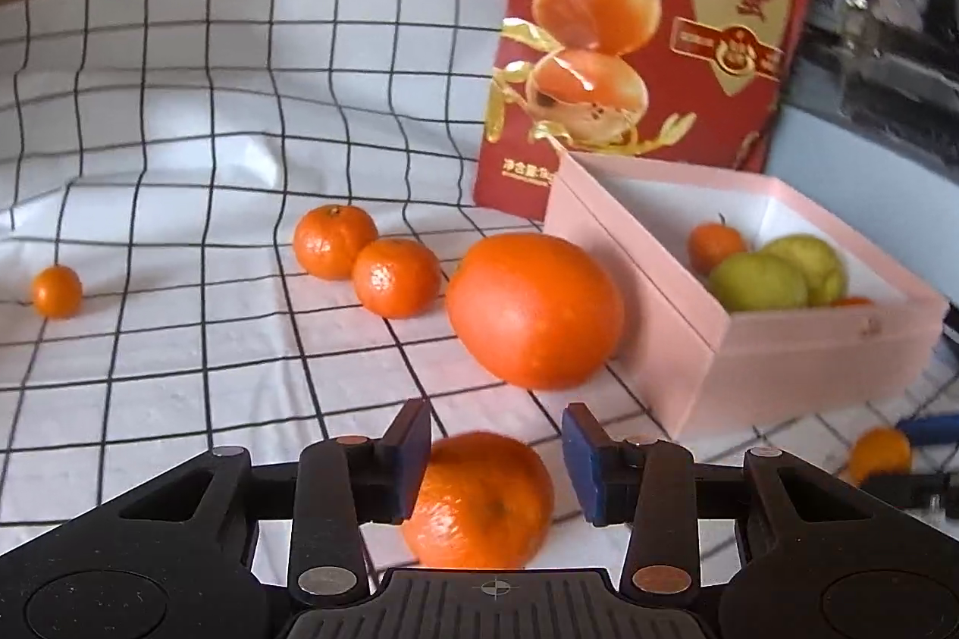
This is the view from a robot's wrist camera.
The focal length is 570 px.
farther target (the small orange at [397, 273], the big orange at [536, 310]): The small orange.
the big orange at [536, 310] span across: 3.0 inches.
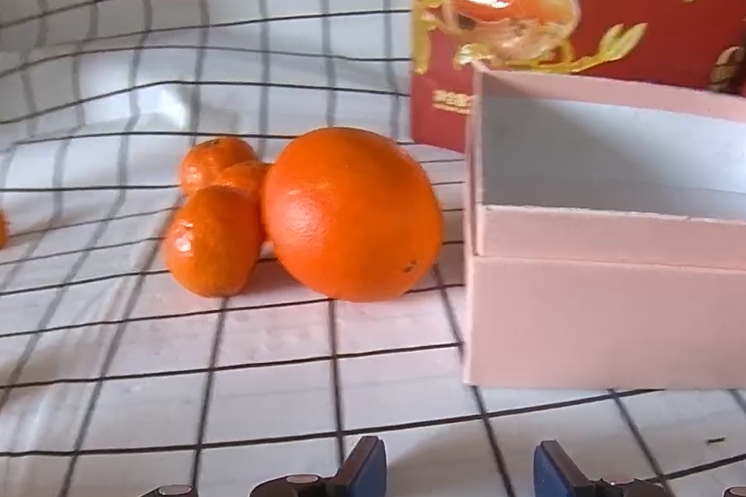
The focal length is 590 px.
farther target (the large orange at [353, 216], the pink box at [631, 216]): The large orange.
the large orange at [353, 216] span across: 2.7 inches.
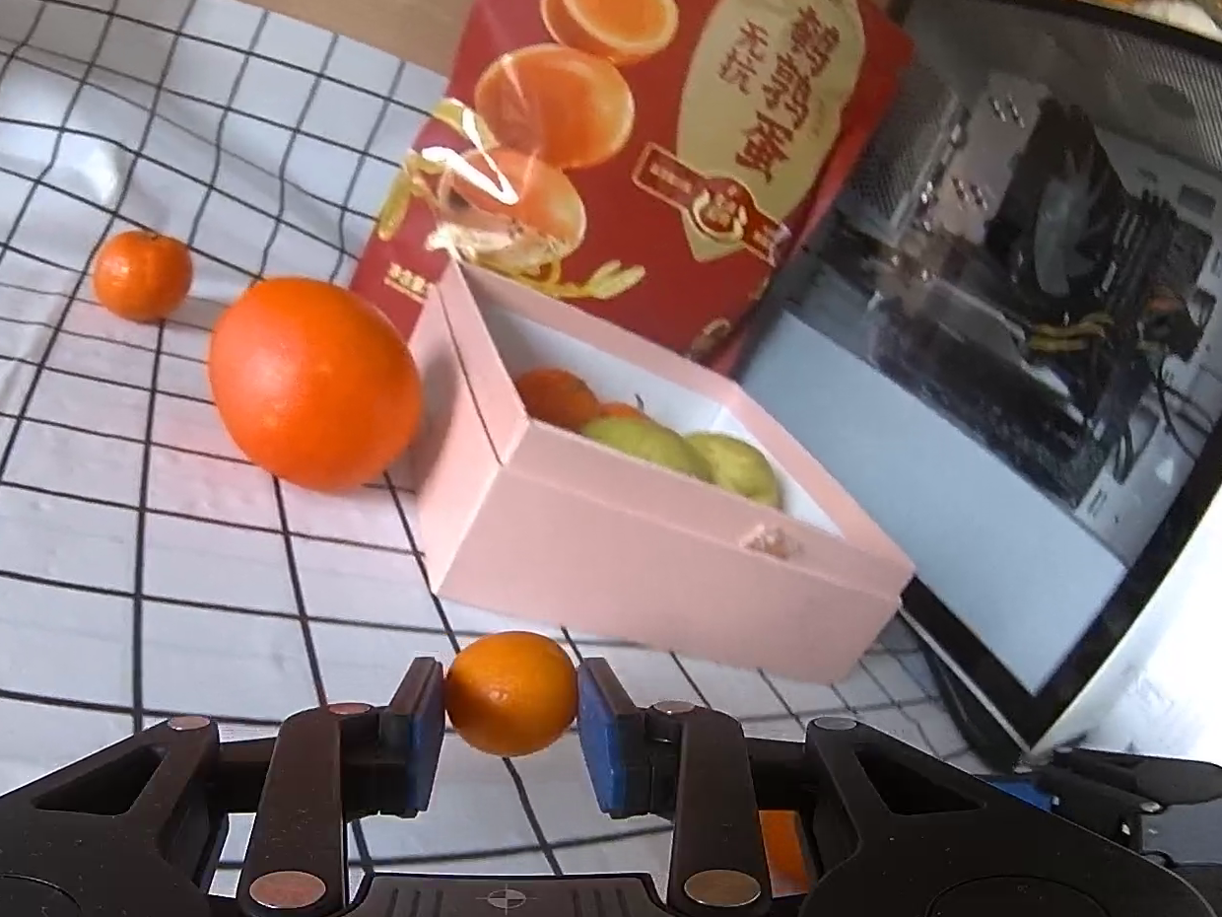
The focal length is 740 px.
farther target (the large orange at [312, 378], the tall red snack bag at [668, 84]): The tall red snack bag.
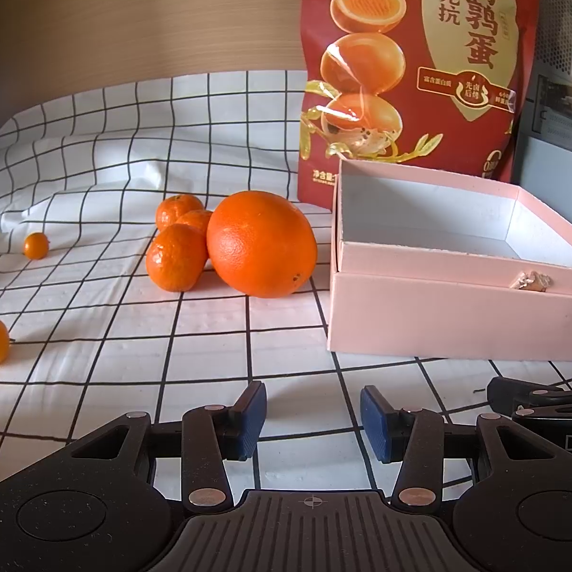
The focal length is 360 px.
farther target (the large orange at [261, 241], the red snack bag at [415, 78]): The red snack bag.
